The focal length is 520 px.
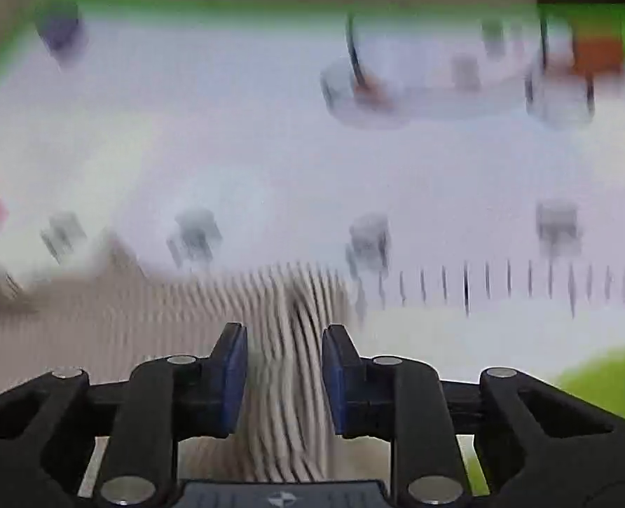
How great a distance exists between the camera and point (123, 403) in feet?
0.260

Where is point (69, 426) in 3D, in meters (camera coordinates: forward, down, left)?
(0.074, 0.028, 0.038)

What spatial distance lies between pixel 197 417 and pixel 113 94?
0.394 metres

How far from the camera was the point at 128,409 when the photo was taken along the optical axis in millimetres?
77

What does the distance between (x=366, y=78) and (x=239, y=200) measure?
0.521ft

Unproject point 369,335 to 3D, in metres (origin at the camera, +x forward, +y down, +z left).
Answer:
(0.222, 0.035, -0.025)

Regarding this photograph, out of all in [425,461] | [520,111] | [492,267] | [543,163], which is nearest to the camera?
[425,461]

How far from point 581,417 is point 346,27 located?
41.6 centimetres

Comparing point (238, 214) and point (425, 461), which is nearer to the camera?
point (425, 461)

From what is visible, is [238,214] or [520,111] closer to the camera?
[238,214]

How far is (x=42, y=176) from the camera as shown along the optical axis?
36.8cm

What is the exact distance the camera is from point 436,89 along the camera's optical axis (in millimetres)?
373

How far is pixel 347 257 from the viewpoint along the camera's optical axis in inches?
10.29

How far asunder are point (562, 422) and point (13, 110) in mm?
485

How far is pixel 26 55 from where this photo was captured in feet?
1.363

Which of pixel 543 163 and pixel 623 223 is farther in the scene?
pixel 543 163

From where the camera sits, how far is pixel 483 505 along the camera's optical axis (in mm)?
58

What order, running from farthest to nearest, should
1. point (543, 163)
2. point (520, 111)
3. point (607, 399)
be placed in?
1. point (520, 111)
2. point (543, 163)
3. point (607, 399)

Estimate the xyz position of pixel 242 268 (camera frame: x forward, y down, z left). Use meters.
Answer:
(0.265, 0.007, 0.035)

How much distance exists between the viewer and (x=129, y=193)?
33.2cm

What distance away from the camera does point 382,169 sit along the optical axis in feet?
1.029

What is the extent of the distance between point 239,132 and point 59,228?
143mm

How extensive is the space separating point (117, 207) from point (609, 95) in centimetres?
36.4
